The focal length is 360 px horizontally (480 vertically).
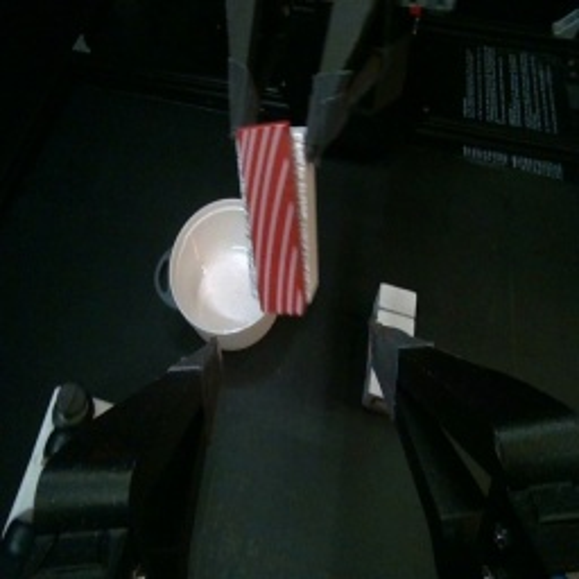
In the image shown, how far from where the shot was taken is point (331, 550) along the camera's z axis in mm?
393

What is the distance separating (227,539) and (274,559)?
5.6 centimetres

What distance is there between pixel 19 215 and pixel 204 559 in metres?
0.476

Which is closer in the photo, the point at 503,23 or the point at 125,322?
the point at 125,322

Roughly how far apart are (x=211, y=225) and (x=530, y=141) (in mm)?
519

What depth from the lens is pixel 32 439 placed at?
0.436 metres

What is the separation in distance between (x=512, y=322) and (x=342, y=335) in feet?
0.761

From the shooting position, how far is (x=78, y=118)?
60.8 centimetres

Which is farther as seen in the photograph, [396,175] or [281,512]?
[396,175]

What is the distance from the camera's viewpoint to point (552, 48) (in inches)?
25.27

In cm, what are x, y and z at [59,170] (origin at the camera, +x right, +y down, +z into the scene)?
(-37.6, -14.9, 57.2)

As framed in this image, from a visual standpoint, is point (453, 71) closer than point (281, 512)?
No

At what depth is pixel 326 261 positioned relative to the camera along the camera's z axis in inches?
20.06

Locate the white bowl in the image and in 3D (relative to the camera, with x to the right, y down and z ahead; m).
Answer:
[222,277], at (-0.094, -0.016, 0.491)

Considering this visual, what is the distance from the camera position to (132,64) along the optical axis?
2.105 ft

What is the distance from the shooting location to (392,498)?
0.409 m

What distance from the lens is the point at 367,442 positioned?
42.9 centimetres

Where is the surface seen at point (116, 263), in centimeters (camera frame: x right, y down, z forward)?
(-25.4, -3.1, 51.4)
